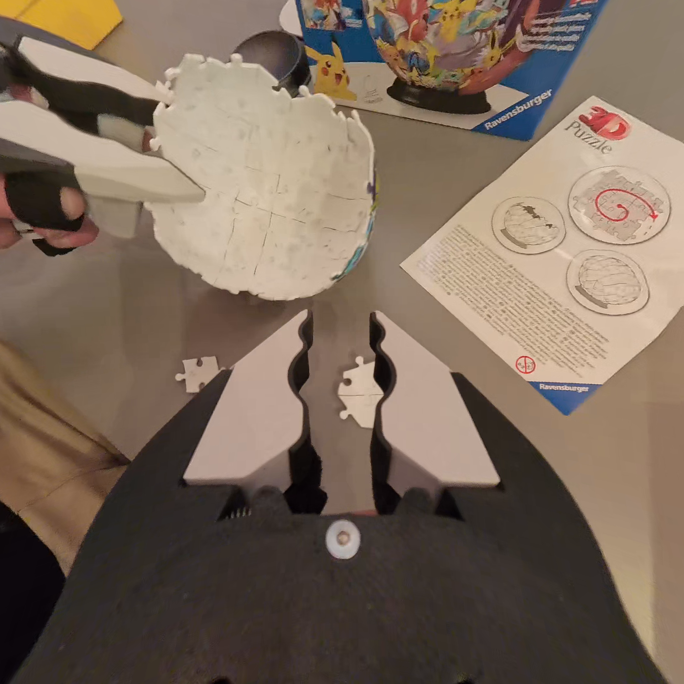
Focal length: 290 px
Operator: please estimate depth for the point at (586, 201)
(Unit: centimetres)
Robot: It's about 21 cm away.
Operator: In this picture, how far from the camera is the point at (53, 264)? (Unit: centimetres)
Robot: Around 27 cm.
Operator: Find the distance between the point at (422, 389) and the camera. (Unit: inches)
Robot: Roughly 3 in from the viewpoint.
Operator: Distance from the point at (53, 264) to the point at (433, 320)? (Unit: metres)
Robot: Just about 0.34 m.
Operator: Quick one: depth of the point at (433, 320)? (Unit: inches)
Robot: It's roughly 8 in from the lens.
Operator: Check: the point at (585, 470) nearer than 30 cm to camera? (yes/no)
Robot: yes
